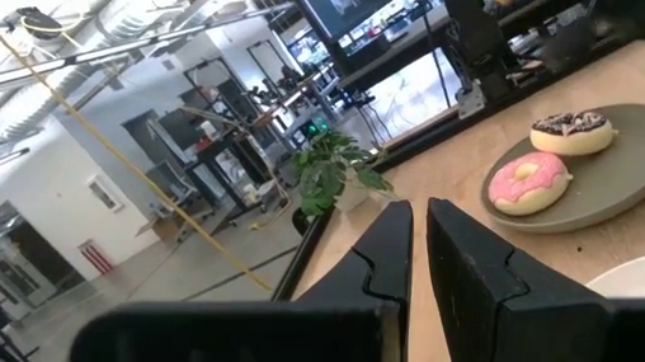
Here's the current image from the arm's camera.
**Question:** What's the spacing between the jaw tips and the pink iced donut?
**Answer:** 33.2 centimetres

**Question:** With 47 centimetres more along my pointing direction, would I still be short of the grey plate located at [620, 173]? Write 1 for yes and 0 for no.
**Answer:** 0

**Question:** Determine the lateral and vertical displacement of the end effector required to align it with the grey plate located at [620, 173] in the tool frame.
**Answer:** Right 21.7 centimetres, down 10.7 centimetres

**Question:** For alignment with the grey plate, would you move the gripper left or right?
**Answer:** Right

